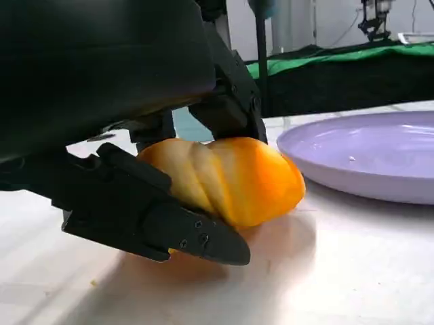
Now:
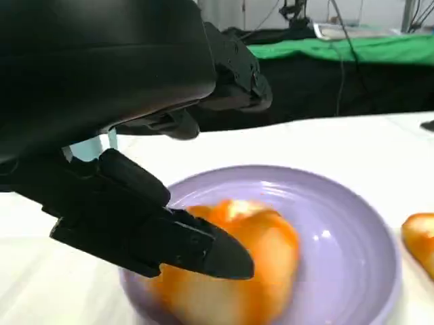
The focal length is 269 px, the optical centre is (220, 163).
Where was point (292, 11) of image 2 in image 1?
[372, 25]
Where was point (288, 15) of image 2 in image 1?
[368, 29]
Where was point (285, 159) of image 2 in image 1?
hidden
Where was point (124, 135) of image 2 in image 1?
hidden
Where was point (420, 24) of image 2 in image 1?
out of view
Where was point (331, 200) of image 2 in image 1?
out of view
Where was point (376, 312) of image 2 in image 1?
out of view
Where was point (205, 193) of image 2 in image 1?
[329, 135]
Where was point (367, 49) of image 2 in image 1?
out of view
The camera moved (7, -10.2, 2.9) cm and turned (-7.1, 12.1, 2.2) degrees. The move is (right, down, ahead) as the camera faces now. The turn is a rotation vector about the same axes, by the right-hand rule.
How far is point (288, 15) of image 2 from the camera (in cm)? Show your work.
Match in image 1: (368, 29)
Lens distortion: small
Corrected for the turn = (368, 29) rotated by (7.1, -12.1, -2.2) degrees = (303, -6)
Disparity in y = -6 - 15 = -21 px
Pixels from centre = -6 - 163 = -169 px
Depth = (focal length * move down - pixels from centre * move ahead) / disparity = (269 * (-10.2) - (-169) * 2.9) / (-21) = (-2743.8 - (-490.1)) / (-21) = -2253.7 / (-21) = 107.3 cm
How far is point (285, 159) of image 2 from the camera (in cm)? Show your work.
Match in image 1: hidden, so can't triangulate
Depth by eye: about 35.7 cm
